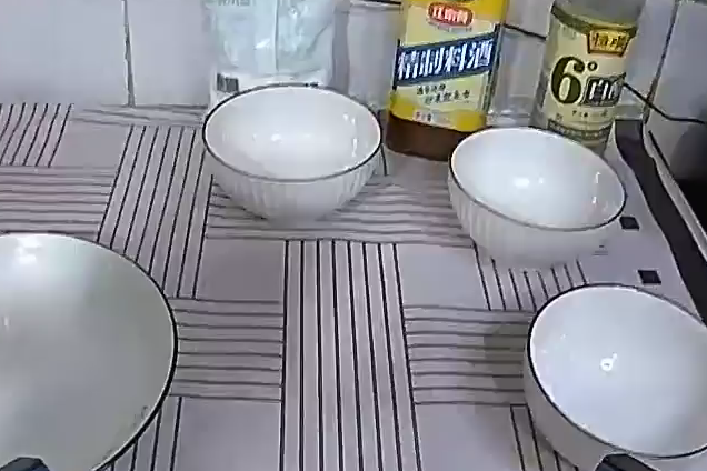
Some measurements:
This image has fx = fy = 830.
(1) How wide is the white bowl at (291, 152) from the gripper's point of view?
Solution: 11.6 cm
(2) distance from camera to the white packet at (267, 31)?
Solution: 58.1 cm
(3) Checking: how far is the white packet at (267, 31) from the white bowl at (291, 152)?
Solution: 9.2 cm
